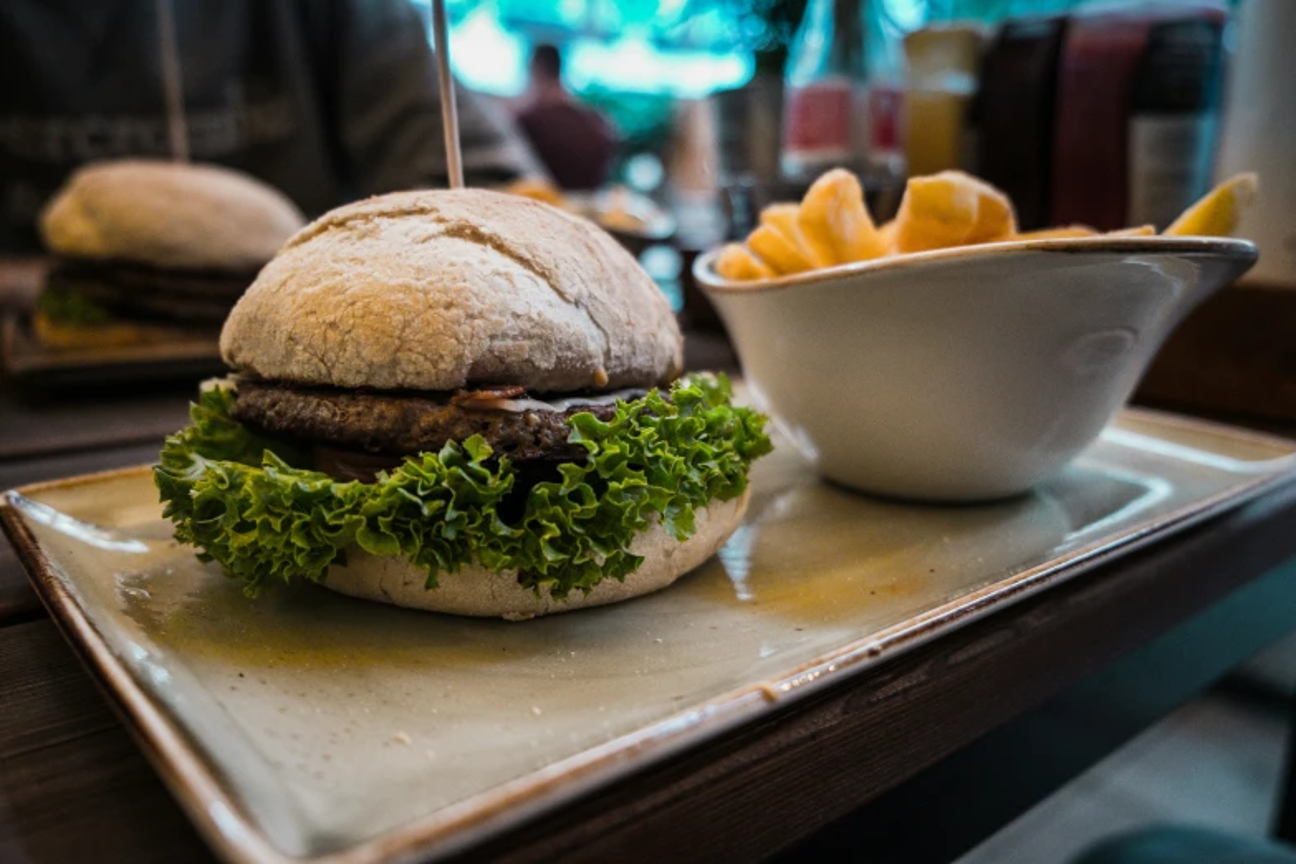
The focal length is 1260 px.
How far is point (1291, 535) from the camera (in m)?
0.38
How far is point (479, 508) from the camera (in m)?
0.27
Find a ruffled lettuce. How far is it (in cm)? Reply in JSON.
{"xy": [457, 495], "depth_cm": 27.1}
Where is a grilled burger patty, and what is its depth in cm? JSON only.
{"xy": [409, 419], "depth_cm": 28.3}
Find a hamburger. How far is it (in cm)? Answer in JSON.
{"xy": [459, 419], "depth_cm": 28.0}
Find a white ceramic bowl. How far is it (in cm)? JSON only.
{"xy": [962, 356], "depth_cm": 34.5}
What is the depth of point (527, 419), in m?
0.28
